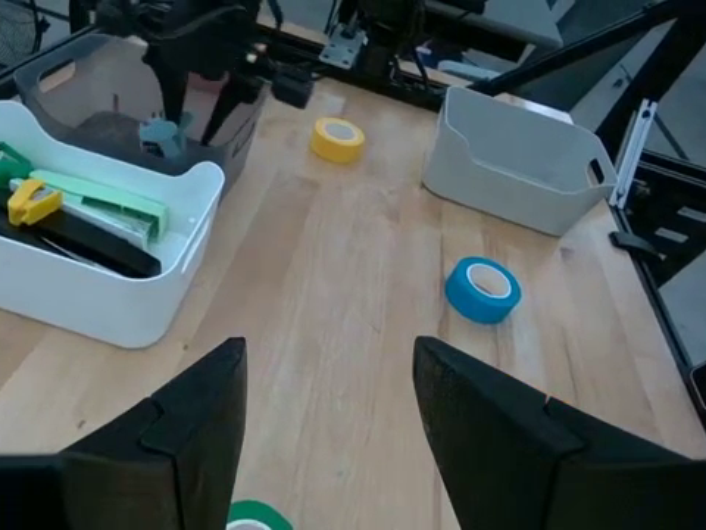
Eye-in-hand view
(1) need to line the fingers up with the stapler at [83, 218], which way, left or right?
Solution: left
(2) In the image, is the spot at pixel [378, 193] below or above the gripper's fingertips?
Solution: above
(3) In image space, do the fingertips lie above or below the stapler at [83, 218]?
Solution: below
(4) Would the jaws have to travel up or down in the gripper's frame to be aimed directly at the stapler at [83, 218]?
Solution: down
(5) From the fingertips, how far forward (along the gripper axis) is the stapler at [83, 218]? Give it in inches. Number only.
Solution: 10.0
